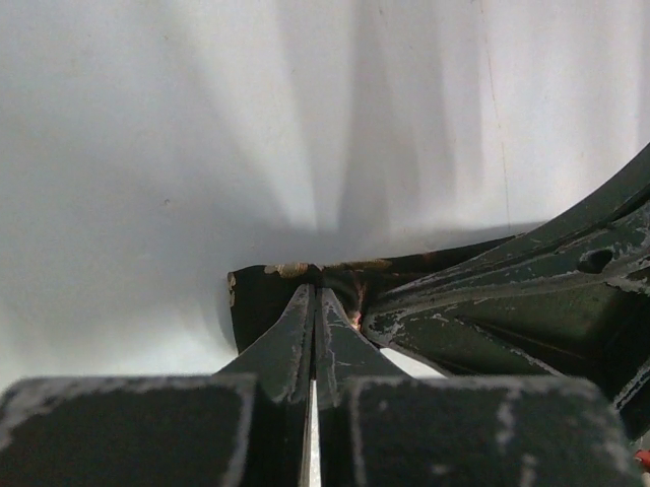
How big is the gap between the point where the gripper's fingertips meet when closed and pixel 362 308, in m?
0.024

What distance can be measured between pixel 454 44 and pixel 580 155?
0.141 meters

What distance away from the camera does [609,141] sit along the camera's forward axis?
0.305 metres

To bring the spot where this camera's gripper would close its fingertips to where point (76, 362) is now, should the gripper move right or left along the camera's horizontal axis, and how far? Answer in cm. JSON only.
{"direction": "left", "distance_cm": 6.4}

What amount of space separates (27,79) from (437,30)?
0.155 metres

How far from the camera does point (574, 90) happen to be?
26.6 cm

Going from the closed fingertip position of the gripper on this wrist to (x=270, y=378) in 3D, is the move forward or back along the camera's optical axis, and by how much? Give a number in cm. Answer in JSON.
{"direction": "back", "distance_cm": 7.5}

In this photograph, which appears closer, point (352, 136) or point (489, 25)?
point (352, 136)

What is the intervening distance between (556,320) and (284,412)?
116 mm

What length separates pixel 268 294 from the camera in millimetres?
150

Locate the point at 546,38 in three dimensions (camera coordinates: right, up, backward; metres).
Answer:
(0.122, 0.114, -0.240)

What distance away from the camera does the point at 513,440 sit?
0.102ft

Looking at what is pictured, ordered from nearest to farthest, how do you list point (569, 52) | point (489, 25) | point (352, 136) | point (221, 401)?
point (221, 401), point (352, 136), point (489, 25), point (569, 52)

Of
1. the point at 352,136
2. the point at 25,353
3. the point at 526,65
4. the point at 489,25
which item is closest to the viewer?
the point at 25,353

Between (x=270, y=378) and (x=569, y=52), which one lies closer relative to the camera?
(x=270, y=378)

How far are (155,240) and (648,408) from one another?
0.468 ft

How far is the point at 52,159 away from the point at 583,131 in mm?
294

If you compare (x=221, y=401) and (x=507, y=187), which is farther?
(x=507, y=187)

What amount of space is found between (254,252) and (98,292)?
0.049m

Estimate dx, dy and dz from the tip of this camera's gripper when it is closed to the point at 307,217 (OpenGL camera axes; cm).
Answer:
(-0.3, 2.7, -0.8)

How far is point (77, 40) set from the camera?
0.109 metres

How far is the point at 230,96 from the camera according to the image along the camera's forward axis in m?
0.135

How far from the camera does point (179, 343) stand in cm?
13.4

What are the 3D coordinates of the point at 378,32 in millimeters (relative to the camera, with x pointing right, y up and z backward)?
(20, 81, -167)

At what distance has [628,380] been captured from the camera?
0.120 m

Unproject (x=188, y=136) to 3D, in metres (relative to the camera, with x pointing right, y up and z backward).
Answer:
(-0.040, 0.032, -0.128)

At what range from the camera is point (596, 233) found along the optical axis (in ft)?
0.405
